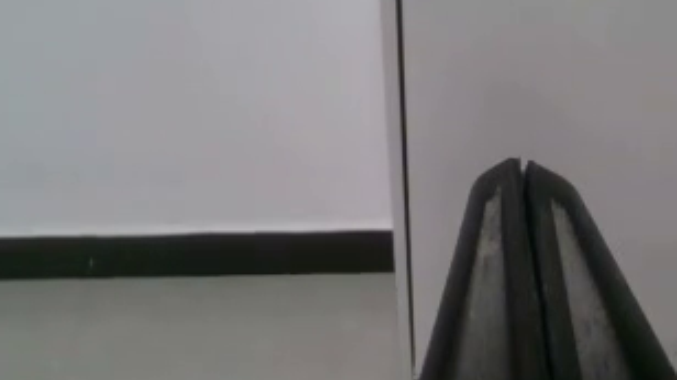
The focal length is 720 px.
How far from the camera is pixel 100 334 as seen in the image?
37.58 inches

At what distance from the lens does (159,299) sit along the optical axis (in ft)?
3.237

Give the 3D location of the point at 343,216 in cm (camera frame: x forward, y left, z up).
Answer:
(92.9, -1.0, -3.4)

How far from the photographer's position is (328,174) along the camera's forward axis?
2.905ft

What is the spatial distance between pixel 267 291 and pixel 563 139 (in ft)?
1.915

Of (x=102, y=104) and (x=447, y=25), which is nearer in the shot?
(x=447, y=25)

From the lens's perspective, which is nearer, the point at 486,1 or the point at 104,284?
the point at 486,1

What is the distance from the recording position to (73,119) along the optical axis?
86.4 cm

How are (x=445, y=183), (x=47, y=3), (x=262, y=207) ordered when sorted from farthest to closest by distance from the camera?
(x=262, y=207), (x=47, y=3), (x=445, y=183)

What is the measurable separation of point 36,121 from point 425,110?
559mm

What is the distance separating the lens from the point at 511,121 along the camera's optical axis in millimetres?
469

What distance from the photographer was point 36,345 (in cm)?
95.5

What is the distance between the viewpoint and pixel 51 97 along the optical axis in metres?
0.846

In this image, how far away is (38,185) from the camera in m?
0.933

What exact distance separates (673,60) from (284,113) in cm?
48.1

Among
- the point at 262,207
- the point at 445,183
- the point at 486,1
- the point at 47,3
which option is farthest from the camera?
the point at 262,207

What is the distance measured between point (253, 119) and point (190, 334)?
0.959 feet

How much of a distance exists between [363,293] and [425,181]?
1.557 ft

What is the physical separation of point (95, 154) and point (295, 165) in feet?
0.748

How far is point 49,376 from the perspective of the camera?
3.016 ft

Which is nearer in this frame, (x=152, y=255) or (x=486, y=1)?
(x=486, y=1)

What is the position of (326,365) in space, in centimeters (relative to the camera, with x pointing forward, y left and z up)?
(88.4, 1.2, -21.3)

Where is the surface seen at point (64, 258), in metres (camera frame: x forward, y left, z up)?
(0.998, 0.345, -0.089)
